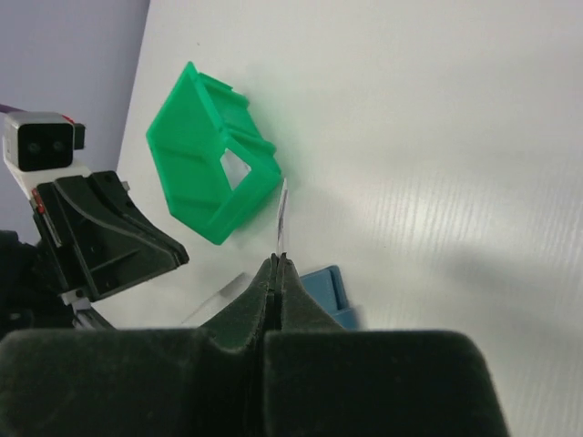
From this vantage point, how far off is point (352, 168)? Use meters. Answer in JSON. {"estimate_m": 0.345}
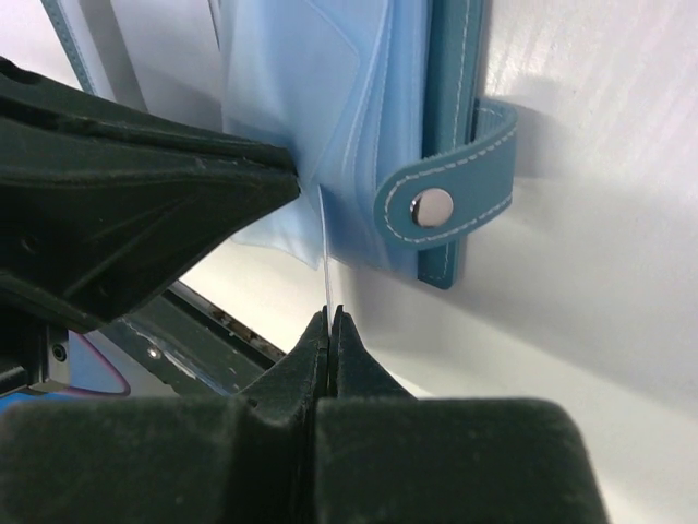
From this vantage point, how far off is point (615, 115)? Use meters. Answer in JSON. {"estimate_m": 0.098}
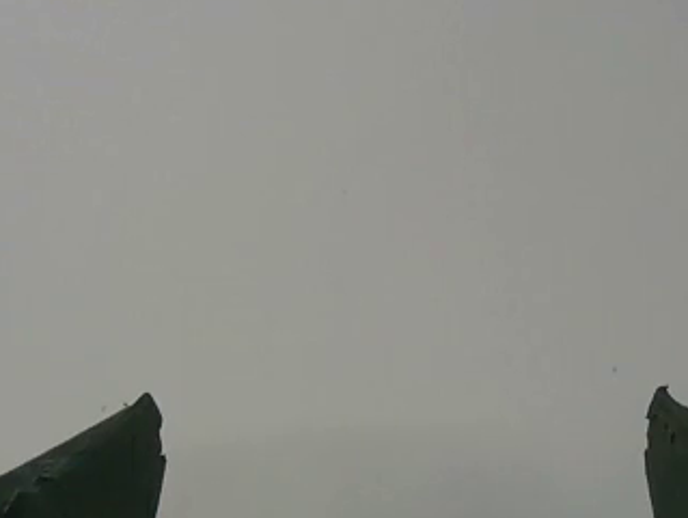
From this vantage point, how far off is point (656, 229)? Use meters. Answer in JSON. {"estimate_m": 0.295}
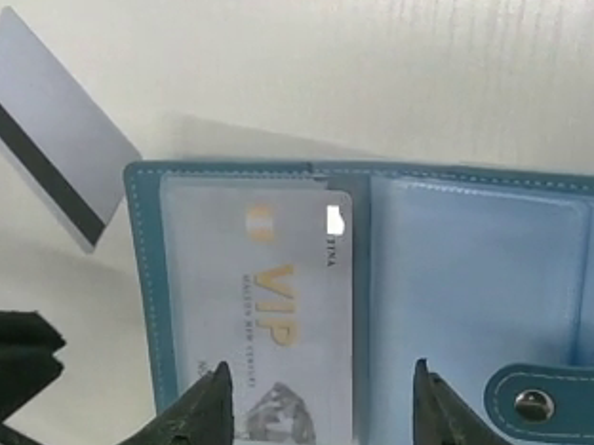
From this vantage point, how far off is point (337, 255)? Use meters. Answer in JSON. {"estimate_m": 0.220}
